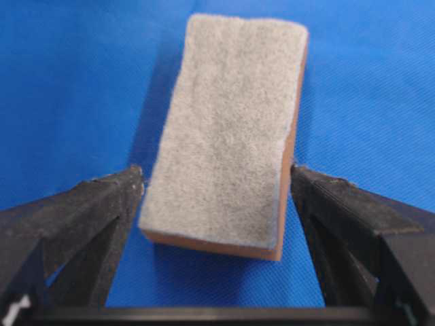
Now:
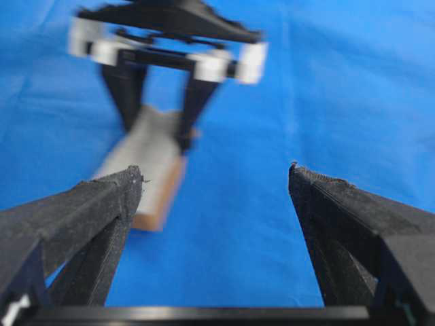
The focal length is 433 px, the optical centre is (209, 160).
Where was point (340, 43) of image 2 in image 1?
out of view
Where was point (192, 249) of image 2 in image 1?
out of view
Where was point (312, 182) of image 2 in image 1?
on the gripper
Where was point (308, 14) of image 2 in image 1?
out of view
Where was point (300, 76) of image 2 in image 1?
out of view
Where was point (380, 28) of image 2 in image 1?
out of view
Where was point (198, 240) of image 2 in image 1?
out of view
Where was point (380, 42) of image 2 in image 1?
out of view
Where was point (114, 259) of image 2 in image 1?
on the gripper
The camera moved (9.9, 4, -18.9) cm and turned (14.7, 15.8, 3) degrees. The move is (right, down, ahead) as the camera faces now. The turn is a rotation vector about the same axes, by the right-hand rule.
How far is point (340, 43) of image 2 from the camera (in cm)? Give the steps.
Match in image 1: out of view, so can't triangulate
Depth by eye ≈ 49.1 cm
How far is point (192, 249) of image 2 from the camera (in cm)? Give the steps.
Match in image 1: out of view, so can't triangulate
Depth by eye ≈ 33.8 cm
